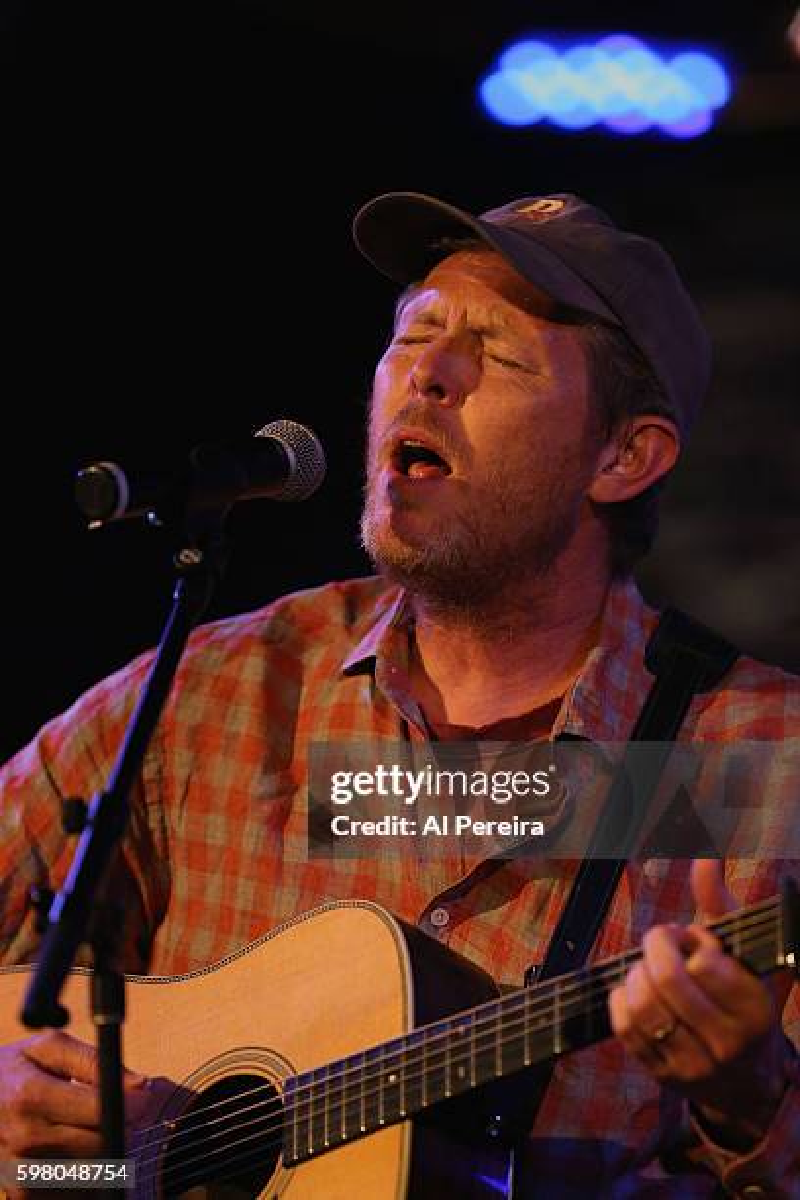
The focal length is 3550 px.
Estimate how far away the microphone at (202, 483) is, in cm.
484.8
